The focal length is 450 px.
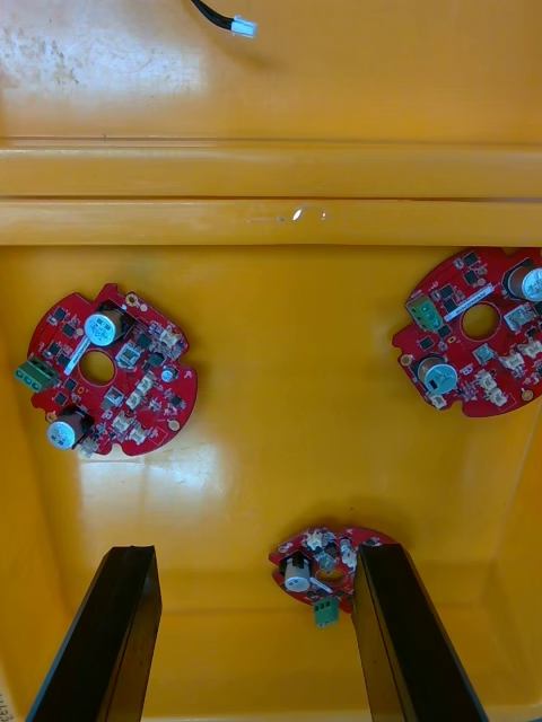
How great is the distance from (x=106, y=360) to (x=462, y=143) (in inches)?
7.97

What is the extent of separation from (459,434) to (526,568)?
102 mm

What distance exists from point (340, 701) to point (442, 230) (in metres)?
0.301

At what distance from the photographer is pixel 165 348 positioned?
222 mm

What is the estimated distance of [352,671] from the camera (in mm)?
297

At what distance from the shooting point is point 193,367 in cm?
24.1

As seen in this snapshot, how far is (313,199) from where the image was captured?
149 millimetres

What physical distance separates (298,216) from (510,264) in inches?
5.21

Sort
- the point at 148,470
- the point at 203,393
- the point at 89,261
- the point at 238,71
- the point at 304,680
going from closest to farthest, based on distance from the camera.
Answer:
the point at 238,71 → the point at 89,261 → the point at 203,393 → the point at 148,470 → the point at 304,680

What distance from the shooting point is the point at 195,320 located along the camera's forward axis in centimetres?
23.1

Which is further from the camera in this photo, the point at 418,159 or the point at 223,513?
the point at 223,513

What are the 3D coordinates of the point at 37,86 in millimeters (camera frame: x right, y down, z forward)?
(-95, -113, 188)

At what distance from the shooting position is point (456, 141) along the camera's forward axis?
20.1cm

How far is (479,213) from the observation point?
0.496 feet

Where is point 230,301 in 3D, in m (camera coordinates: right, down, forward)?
(-0.015, -0.025, 0.228)

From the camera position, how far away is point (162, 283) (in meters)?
0.223

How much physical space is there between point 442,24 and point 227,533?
0.966 feet

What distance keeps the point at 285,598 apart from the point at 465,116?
0.317 metres

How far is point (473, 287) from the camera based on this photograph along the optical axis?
0.224 meters

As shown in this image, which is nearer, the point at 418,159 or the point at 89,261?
the point at 418,159

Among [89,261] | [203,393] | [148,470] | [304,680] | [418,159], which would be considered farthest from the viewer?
[304,680]

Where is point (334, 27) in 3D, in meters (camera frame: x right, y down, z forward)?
(0.031, -0.135, 0.183)

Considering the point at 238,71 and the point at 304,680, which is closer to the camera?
the point at 238,71
